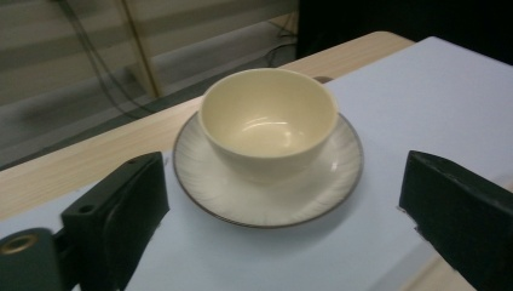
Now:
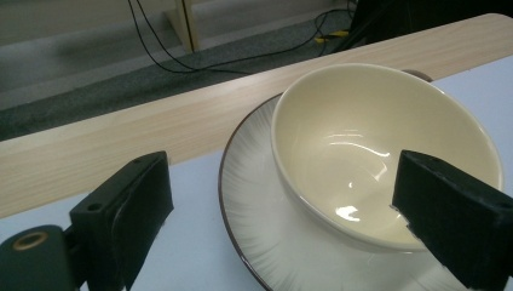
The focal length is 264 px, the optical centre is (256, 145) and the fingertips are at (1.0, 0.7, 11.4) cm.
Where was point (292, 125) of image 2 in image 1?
[216, 118]
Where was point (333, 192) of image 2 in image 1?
[258, 147]
